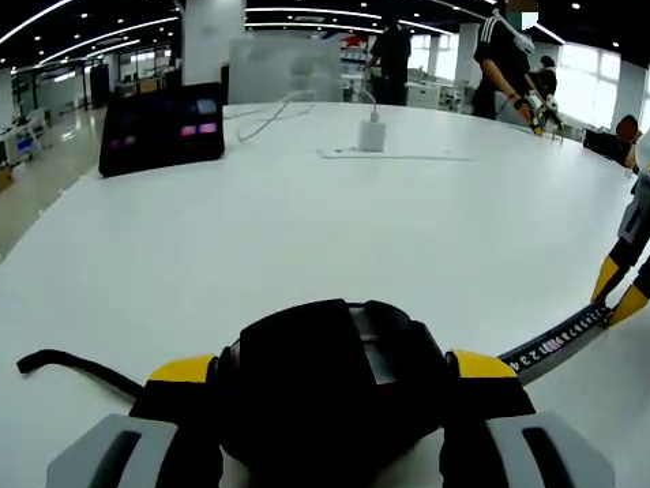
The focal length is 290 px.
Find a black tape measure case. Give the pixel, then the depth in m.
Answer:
(329, 390), 0.073 m

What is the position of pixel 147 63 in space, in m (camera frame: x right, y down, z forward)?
(-3.271, -3.154, 3.699)

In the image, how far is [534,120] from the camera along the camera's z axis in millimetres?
959

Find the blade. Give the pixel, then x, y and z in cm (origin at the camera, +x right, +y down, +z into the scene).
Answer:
[560, 337], at (17.1, 7.3, 15.1)

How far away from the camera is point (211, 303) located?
0.196 m

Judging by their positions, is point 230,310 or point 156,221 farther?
point 156,221

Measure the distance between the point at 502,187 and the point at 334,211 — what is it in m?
0.304

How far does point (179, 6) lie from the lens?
2.840 metres

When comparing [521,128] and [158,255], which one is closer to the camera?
[158,255]

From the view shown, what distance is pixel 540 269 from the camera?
0.239 metres

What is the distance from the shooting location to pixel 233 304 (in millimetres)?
197

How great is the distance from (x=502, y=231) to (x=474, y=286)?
121 mm

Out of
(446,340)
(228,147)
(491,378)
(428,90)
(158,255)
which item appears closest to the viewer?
(491,378)

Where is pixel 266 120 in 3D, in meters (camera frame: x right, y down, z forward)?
(-0.152, -0.310, 0.674)

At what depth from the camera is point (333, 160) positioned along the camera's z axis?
0.447m

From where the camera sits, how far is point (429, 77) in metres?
4.743

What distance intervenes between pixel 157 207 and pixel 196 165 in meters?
0.136

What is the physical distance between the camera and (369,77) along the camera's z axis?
265.1 centimetres

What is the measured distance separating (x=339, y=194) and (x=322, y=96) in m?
0.830
